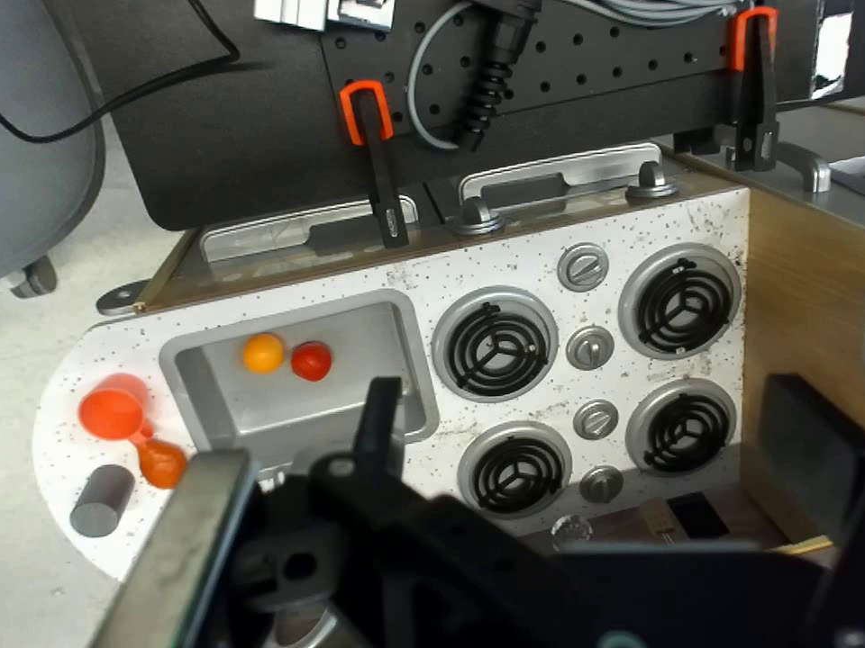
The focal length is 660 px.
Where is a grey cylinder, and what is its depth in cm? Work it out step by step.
Position in the image: (103, 500)
Edges: (83, 491), (123, 511)
Apparent span = √((123 - 83)² + (511 - 491)²) = 45 px
Real span ≈ 4.7 cm
Depth = focal length · real span / apparent span = 660 · 4.7 / 45 = 68.9 cm
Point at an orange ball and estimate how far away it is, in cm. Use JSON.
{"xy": [263, 352], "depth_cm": 66.1}
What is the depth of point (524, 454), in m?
0.73
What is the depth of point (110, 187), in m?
1.08
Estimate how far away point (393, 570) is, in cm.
9.1
